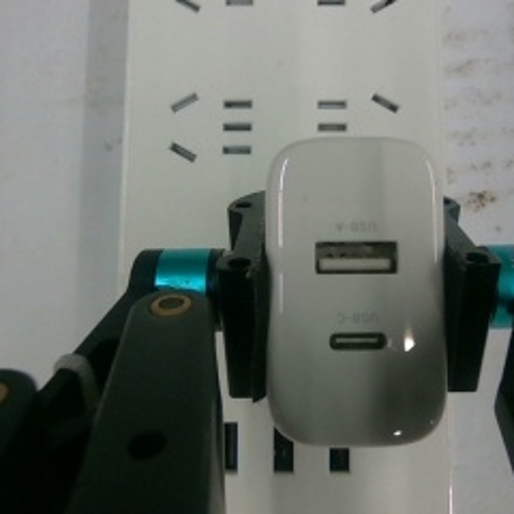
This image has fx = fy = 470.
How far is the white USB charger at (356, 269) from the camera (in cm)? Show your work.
Real size ≈ 6.0 cm
Endpoints: (356, 138), (356, 446)
Size in the image = 446 - 138 = 308 px
Depth = focal length * real size / size in the image = 470 * 6.0 / 308 = 9.2 cm
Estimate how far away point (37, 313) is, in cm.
14.8
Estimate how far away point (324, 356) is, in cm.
8.9
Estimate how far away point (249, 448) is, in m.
0.116
